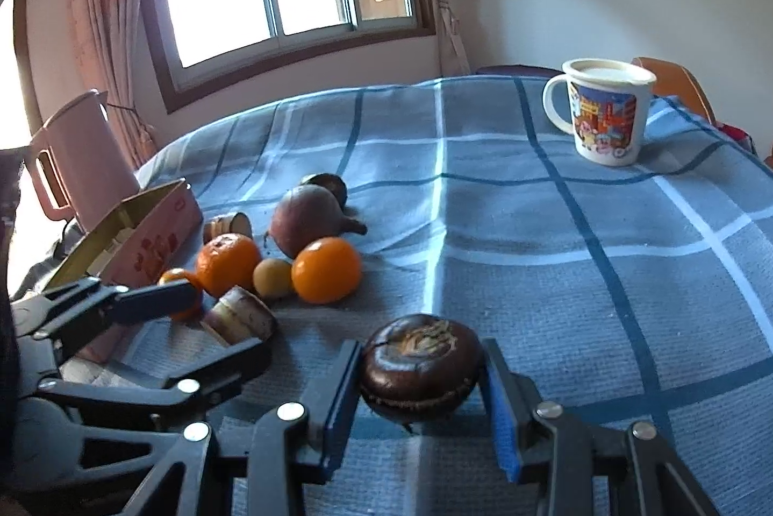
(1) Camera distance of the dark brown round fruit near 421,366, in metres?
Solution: 0.096 m
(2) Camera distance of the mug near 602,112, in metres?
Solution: 0.249 m
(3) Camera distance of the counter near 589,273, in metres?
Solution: 0.175 m
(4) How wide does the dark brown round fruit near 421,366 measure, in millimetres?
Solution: 43 mm
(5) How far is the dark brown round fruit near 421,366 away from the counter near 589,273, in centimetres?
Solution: 13.0 cm
